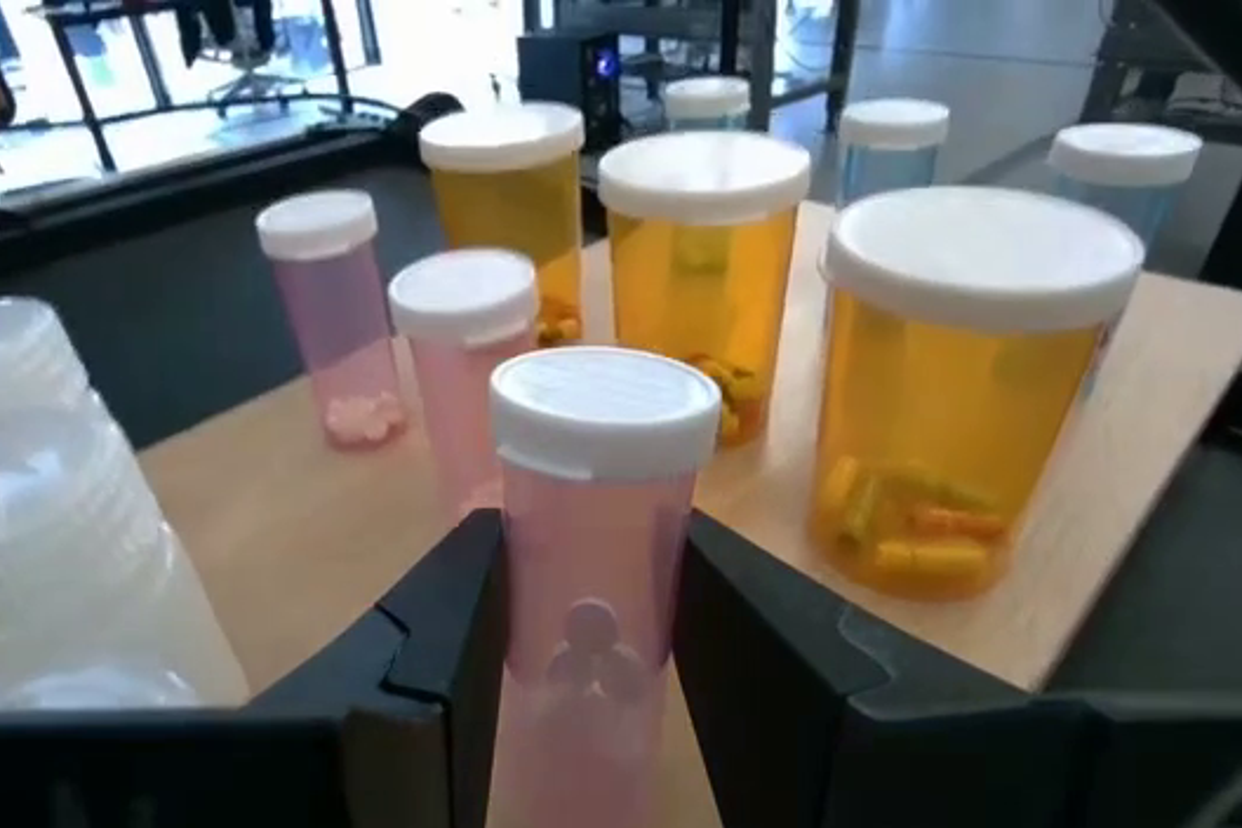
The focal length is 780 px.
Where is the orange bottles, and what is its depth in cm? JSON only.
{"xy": [946, 386], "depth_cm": 12.7}
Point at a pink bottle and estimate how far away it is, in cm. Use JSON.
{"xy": [593, 530], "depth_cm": 8.6}
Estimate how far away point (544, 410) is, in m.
0.083
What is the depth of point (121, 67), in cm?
281.2
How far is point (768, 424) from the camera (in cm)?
20.6
